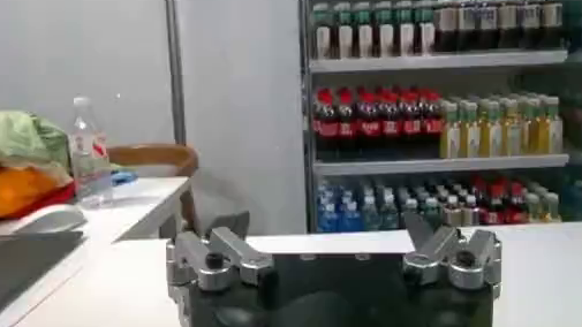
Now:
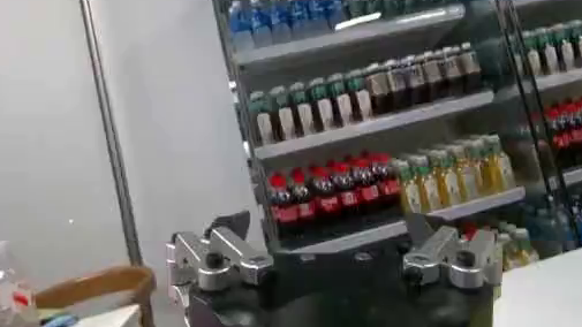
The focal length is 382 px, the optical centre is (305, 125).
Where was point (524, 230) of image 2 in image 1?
[556, 196]
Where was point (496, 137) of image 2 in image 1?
[555, 99]
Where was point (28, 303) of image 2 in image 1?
[103, 153]
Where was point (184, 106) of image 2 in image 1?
[245, 6]
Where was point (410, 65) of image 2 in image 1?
[486, 5]
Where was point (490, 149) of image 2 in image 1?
[545, 110]
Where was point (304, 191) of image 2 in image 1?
[348, 112]
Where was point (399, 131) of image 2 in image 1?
[454, 73]
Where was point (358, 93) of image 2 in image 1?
[424, 26]
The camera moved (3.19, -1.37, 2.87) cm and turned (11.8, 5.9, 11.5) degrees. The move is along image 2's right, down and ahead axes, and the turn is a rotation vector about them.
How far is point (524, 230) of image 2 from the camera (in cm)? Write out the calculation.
Match in image 1: (556, 196)
Lens distortion: small
Without the rotation = (556, 196) rotated by (-11.8, -5.9, -11.5) degrees = (530, 226)
Disparity in x = 530 - 524 = 6 px, too small to triangulate
Depth ≈ 132.6 cm
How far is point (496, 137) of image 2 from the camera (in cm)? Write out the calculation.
Match in image 1: (555, 99)
Lens distortion: small
Without the rotation = (555, 99) rotated by (-11.8, -5.9, -11.5) degrees = (499, 134)
Disparity in x = 499 - 496 = 3 px, too small to triangulate
Depth ≈ 137.4 cm
